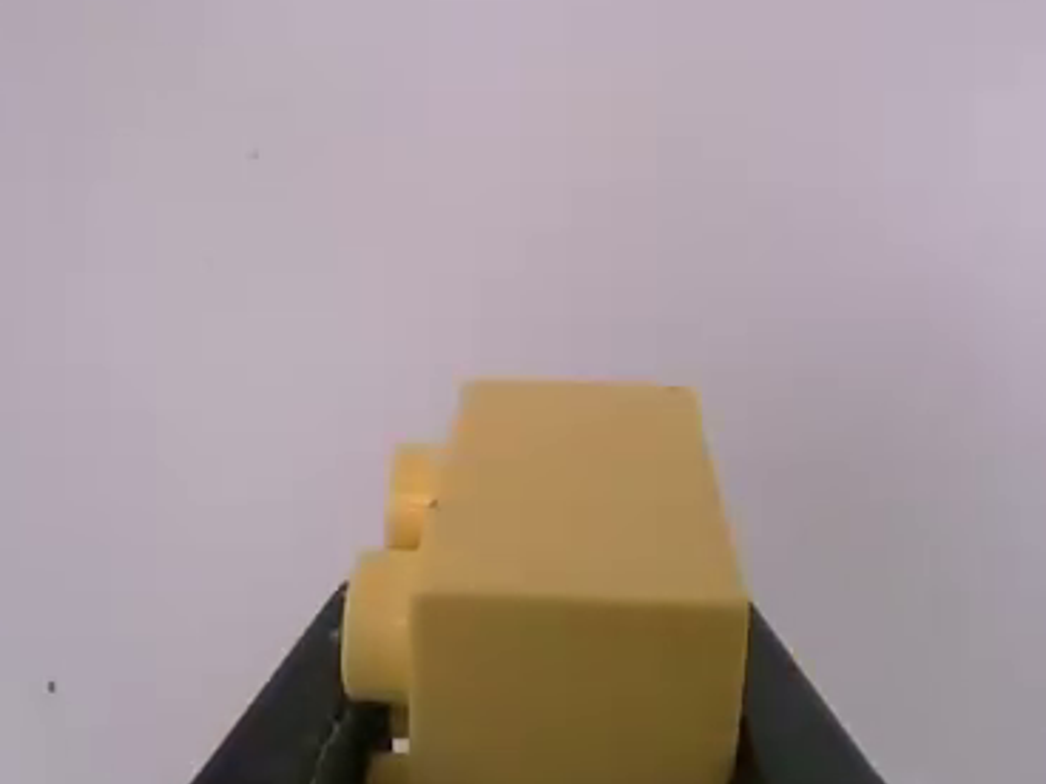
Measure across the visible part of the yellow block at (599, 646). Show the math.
Actual span ≈ 2.6 cm
Edges: (345, 646), (743, 646)
Apparent span = 743 − 345 = 398 px
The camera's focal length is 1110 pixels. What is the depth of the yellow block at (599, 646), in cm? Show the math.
Depth = focal length × actual span ÷ apparent span = 1110 × 2.6 ÷ 398 = 7.3 cm
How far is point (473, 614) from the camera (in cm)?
6.7
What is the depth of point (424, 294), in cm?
27.4
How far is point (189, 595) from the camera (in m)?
0.292
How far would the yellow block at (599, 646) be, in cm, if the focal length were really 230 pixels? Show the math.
Depth = focal length × actual span ÷ apparent span = 230 × 2.6 ÷ 398 = 1.5 cm
